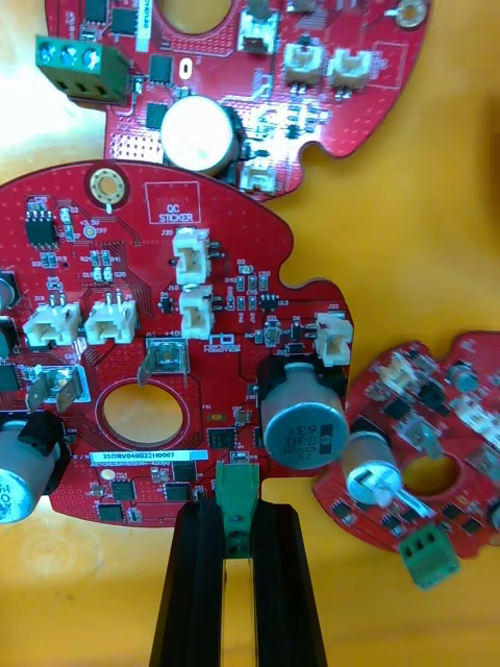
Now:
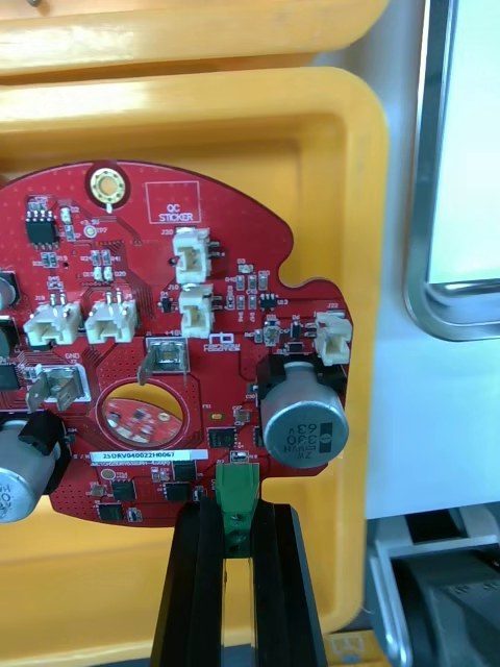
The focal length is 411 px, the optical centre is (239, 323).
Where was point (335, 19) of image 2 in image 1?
out of view
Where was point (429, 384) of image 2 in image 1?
out of view
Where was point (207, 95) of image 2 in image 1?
out of view
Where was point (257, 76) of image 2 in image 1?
out of view
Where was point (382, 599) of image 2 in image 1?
out of view
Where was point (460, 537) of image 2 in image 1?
out of view
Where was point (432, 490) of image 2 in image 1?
out of view
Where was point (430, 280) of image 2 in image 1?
out of view
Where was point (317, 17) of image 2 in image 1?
out of view
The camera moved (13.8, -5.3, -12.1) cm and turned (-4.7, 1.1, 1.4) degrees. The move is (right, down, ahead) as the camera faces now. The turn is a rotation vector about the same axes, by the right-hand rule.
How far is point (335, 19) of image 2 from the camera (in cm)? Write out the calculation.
In image 1: out of view, so can't triangulate
Depth ≈ 13.7 cm
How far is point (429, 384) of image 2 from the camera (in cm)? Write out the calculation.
In image 1: out of view, so can't triangulate
Depth ≈ 27.3 cm
